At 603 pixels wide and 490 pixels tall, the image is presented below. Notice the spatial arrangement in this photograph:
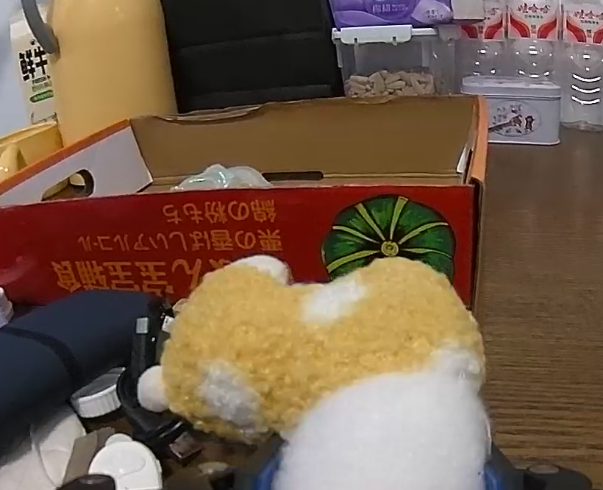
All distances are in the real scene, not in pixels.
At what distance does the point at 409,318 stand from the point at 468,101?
321mm

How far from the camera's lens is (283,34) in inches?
23.20

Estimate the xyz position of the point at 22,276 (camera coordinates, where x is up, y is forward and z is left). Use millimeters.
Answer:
(-15, 324, 183)

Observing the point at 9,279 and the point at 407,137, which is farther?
the point at 407,137

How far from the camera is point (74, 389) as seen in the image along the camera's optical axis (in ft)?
0.69

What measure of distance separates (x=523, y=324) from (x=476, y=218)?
64 mm

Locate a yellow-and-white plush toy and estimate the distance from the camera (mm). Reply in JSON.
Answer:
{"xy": [334, 358], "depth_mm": 131}

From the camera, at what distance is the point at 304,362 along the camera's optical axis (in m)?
0.13

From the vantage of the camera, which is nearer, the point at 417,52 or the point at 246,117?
the point at 246,117

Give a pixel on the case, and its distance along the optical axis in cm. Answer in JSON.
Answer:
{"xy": [11, 373], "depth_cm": 18.9}

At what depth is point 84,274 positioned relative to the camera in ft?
0.99

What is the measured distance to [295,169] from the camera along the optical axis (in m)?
0.48

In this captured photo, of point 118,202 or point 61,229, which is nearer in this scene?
point 118,202

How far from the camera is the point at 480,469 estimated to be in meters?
0.10

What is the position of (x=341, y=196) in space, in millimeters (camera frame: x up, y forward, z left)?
(21, 231, -17)

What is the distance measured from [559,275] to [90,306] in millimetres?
247

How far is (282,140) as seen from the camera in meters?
0.47

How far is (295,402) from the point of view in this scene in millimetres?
131

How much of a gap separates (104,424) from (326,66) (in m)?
0.48
